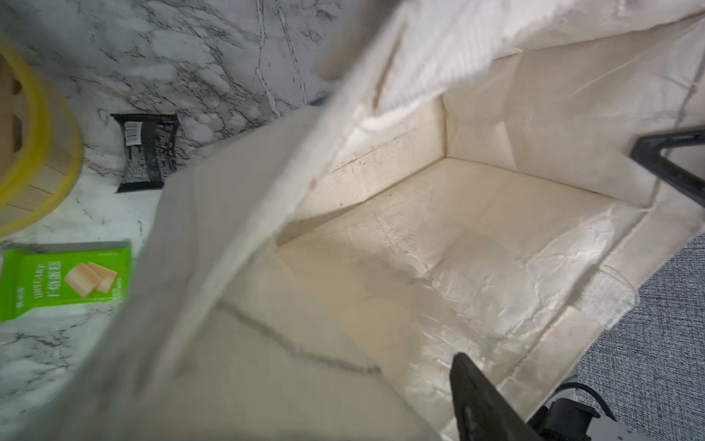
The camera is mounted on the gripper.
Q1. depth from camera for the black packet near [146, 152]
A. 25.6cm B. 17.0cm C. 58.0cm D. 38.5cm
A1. A.

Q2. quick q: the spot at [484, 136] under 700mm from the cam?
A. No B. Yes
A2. B.

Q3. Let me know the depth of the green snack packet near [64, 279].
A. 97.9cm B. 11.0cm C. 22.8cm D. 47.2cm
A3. C.

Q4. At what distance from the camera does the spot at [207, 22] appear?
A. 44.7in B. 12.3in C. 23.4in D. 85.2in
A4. B.

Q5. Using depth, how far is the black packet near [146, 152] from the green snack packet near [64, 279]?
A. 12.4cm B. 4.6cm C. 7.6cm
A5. A.

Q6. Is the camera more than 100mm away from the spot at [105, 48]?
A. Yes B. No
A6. A.

